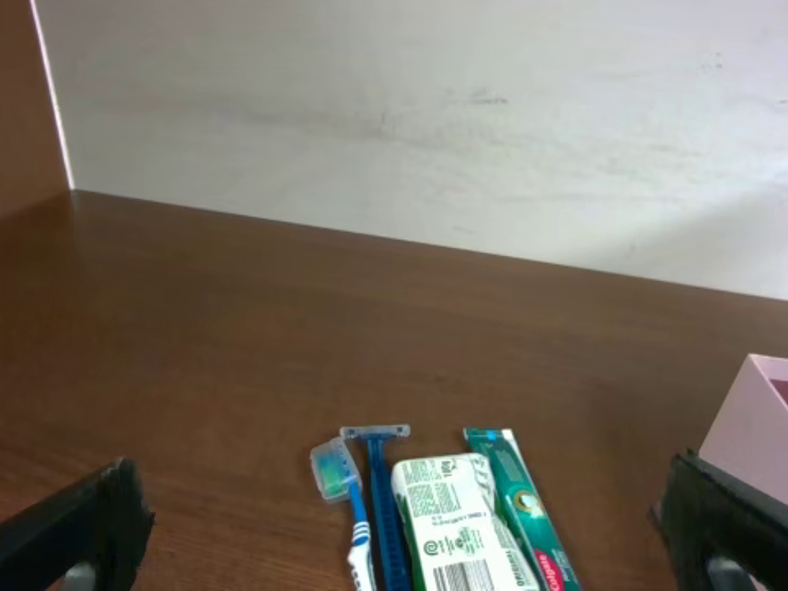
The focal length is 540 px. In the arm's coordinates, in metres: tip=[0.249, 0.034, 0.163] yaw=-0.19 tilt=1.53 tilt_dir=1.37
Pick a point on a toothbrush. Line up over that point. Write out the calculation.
Toothbrush: pixel (335, 473)
Where the gripper would land: below the image
Error right in the image: about -0.024 m
Error up in the image: about 0.157 m
Image right, in the arm's axes = (cos(yaw), sin(yaw)) = (cos(-0.19), sin(-0.19)) = (0.982, -0.189)
Image up, in the arm's axes = (-sin(yaw), cos(yaw)) = (0.189, 0.982)
Move = error right * image right + error up * image up = -0.024 * (0.982, -0.189) + 0.157 * (0.189, 0.982) = (0.006, 0.159) m
Goal = tip + move = (0.249, 0.034) + (0.006, 0.159) = (0.255, 0.193) m
Distance to move = sqrt(0.006^2 + 0.159^2) = 0.159 m
Lined up already (within 0.02 m)? 0.159 >= 0.02, so no
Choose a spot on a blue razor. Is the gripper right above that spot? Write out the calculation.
Blue razor: pixel (376, 435)
Where the gripper would land: below the image
Error right in the image: about -0.002 m
Error up in the image: about 0.193 m
Image right, in the arm's axes = (cos(yaw), sin(yaw)) = (cos(-0.19), sin(-0.19)) = (0.982, -0.189)
Image up, in the arm's axes = (-sin(yaw), cos(yaw)) = (0.189, 0.982)
Move = error right * image right + error up * image up = -0.002 * (0.982, -0.189) + 0.193 * (0.189, 0.982) = (0.035, 0.190) m
Goal = tip + move = (0.249, 0.034) + (0.035, 0.190) = (0.284, 0.224) m
Distance to move = sqrt(0.035^2 + 0.190^2) = 0.193 m
Lined up (within 0.02 m)? 0.193 >= 0.02, so no
